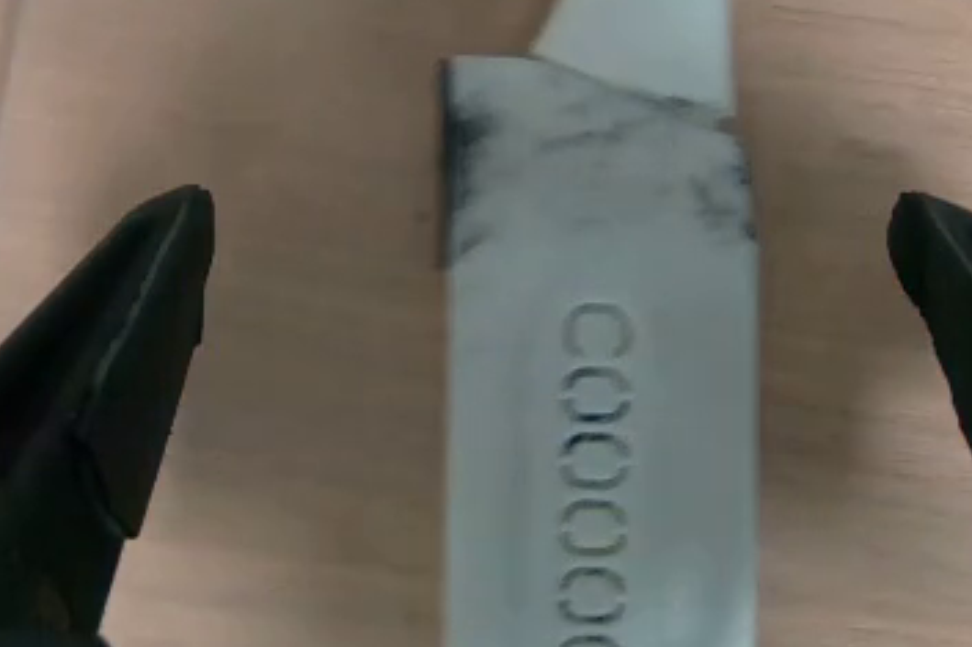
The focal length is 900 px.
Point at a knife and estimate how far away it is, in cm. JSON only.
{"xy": [596, 243], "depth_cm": 12.2}
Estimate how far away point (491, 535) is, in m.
0.12
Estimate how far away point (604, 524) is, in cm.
11.9
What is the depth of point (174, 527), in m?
0.13
